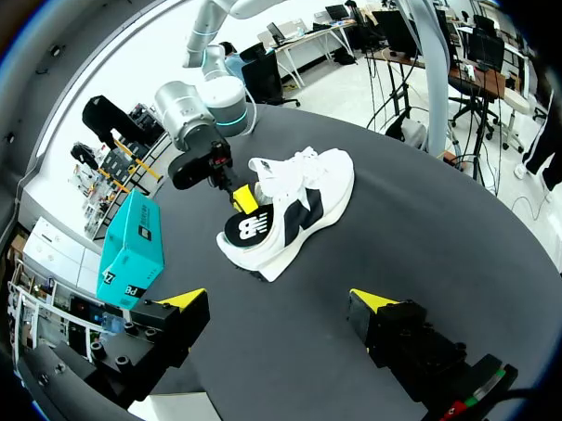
the spot at pixel (346, 111) ↔ the spot at pixel (272, 323) distance (cm): 210
measured depth of the spot at pixel (161, 146) (cm): 273
viewer distance to the spot at pixel (202, 110) (cm): 32
sensor-to-spot at pixel (226, 375) distance (cm): 26
Euclidean the spot at pixel (198, 112)–the spot at pixel (161, 146) (cm): 318
foreground pick, the spot at pixel (346, 111) vs the spot at pixel (182, 258): spot at pixel (182, 258)
camera range to the spot at pixel (272, 323) (cm): 29
range the spot at pixel (226, 375) to the spot at pixel (182, 258) (cm): 34
